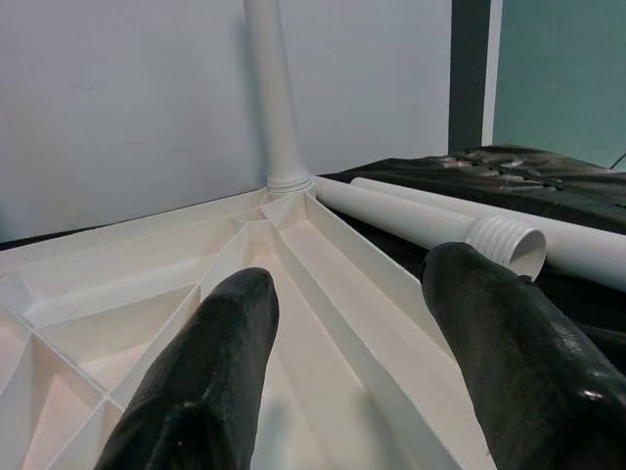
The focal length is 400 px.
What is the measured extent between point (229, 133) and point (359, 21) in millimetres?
254

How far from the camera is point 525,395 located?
0.061m

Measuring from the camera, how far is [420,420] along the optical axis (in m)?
0.166

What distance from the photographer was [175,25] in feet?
1.659

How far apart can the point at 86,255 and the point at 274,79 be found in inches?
9.54

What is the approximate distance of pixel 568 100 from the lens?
0.783 meters

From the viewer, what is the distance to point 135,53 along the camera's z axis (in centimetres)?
50.3

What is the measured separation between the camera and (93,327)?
25.6cm

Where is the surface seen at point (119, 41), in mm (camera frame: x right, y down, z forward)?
(-251, -247, 493)

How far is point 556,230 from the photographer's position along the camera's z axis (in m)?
0.267

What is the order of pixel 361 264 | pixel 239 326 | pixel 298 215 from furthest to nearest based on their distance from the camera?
pixel 298 215 → pixel 361 264 → pixel 239 326

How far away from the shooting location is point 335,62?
1.942 ft

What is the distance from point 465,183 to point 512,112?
1.274ft

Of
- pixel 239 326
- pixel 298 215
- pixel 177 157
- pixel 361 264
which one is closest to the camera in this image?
pixel 239 326

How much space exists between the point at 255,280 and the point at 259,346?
0.053 ft

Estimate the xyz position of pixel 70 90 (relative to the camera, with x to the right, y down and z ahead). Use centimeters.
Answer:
(-31.4, -18.7, 49.5)

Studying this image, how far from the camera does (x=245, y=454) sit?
2.78 inches

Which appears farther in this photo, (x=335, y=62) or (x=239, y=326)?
(x=335, y=62)

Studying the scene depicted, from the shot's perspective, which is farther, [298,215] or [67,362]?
[298,215]

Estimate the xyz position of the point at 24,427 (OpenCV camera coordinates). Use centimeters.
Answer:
(-14.7, 9.4, 19.7)

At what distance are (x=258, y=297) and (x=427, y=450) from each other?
0.114 m

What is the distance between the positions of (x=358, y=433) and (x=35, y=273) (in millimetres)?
315
